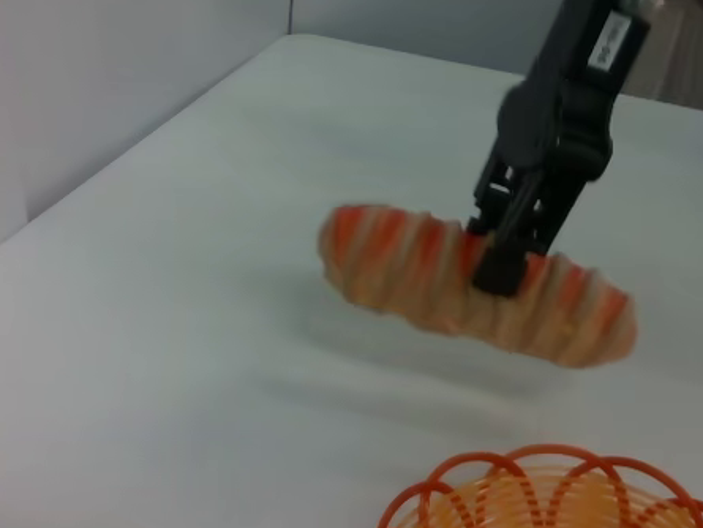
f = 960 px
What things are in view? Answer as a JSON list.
["black robotic gripper", "ridged bread-like item", "orange basket", "white surface"]
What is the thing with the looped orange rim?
It looks like a woven basket.
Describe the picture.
A black robotic gripper holds a long, ridged, bread-like item above a white surface, with part of an orange basket at the bottom edge.
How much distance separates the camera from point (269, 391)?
45.0 cm
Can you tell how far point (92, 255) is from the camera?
53.6 cm
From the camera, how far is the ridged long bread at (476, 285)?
41.2 cm
